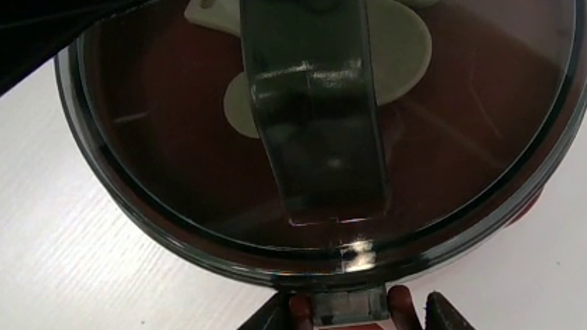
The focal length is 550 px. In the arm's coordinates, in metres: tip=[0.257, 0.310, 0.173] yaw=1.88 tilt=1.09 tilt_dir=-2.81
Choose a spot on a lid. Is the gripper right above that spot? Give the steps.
Lid: at (462, 24)
Where the gripper would land: (355, 298)
Error right in the image: about 0.030 m
Error up in the image: about 0.073 m
Image right, in the arm's axes = (cos(yaw), sin(yaw)) = (cos(1.88), sin(1.88)) = (-0.304, 0.953)
Image up, in the arm's axes = (-sin(yaw), cos(yaw)) = (-0.953, -0.304)
Move = error right * image right + error up * image up = 0.030 * (-0.304, 0.953) + 0.073 * (-0.953, -0.304) = (-0.079, 0.006) m
New position = tip + move = (0.257, 0.310) + (-0.079, 0.006) = (0.178, 0.316) m
Length of the move = sqrt((-0.079)^2 + 0.006^2) = 0.079 m
Lined up (within 0.02 m)? 0.079 >= 0.02, so no
